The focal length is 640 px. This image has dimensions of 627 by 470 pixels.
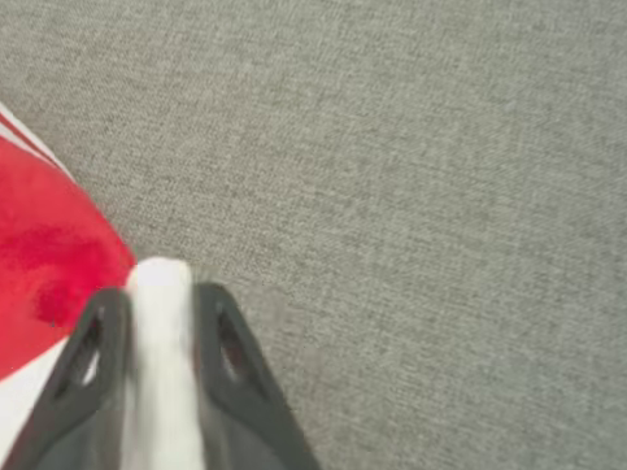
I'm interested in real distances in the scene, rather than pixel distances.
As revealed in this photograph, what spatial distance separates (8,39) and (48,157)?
46 millimetres

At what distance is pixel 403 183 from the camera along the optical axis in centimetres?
15.2

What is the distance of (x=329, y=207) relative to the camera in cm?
14.9

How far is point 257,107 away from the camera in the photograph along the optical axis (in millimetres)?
159

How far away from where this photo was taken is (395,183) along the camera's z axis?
0.152m

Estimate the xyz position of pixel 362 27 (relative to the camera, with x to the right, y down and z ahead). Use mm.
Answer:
(12, -52, 172)

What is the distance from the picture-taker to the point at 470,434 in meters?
0.132

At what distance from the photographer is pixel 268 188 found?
15.0cm

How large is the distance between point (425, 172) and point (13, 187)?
0.300 feet

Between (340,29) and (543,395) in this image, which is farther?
(340,29)

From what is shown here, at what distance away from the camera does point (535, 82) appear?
0.546 ft

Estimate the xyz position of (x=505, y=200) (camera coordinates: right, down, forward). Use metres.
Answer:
(0.039, -0.007, 0.152)

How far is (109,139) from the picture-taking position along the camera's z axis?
153 mm

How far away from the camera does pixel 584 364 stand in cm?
13.9

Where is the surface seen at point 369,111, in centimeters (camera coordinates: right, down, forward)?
(1.2, -2.9, 16.1)

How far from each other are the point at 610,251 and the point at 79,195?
0.363 ft

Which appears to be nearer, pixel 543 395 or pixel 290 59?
pixel 543 395

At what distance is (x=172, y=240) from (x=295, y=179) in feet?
0.104

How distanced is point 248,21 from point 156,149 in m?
0.045

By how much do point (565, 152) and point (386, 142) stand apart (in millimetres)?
37
